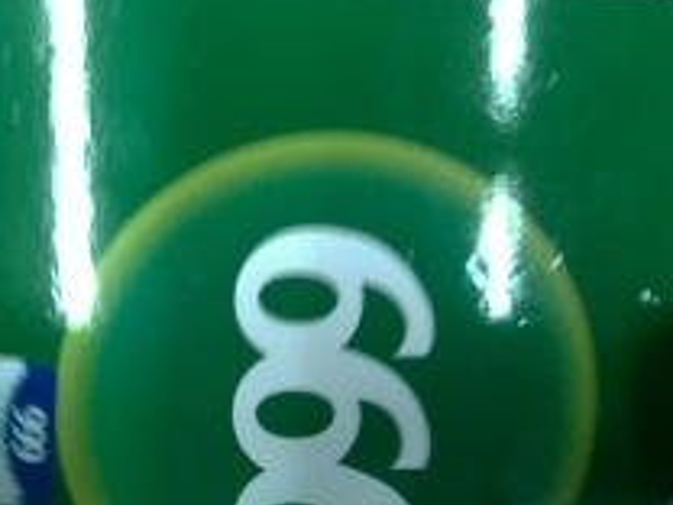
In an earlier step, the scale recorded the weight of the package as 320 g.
(1) How much distance separates the camera from the point at x=321, y=286 in centimeters? Just the number.
Solution: 7.1
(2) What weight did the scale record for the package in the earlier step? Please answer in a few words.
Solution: 320 g
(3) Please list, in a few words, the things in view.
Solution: Glossy green printed surface, small blue-and-white label
(4) How far off is the spot at x=14, y=422 from whoever took this picture in centimeters? Just the number.
Solution: 6.9
(5) From the point at x=321, y=286, how far is the spot at x=438, y=66 in centimeters? Just the number.
Solution: 2.5
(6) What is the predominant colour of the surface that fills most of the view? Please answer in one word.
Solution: Green
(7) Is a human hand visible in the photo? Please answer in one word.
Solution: No
(8) Need depth of the spot at x=270, y=173 from the camera. In centimeters, please. Just the number.
Solution: 6.9
